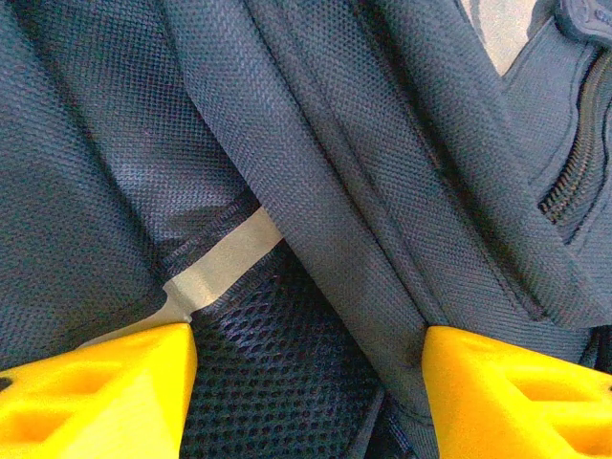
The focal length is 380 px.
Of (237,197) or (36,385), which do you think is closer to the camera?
(36,385)

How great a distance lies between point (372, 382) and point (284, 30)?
89 millimetres

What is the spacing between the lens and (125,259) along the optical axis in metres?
0.081

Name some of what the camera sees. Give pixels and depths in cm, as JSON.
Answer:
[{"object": "strap", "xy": [316, 191], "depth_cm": 8.3}]

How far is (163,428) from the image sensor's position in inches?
2.93

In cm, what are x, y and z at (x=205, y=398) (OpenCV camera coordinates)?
(-2.3, 4.0, 8.6)

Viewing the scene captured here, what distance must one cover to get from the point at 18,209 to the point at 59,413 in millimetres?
41

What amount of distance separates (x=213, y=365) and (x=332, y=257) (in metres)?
0.038

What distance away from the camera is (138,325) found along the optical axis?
3.31 inches

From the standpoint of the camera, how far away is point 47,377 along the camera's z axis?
6.6cm

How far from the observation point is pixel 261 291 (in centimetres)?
9.3

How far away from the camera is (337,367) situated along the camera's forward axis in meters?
0.099

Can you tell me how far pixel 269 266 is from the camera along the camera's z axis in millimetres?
95

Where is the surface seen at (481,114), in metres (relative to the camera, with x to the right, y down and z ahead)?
(0.036, -0.023, 0.076)

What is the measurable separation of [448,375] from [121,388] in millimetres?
64

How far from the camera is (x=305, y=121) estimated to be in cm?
7.9
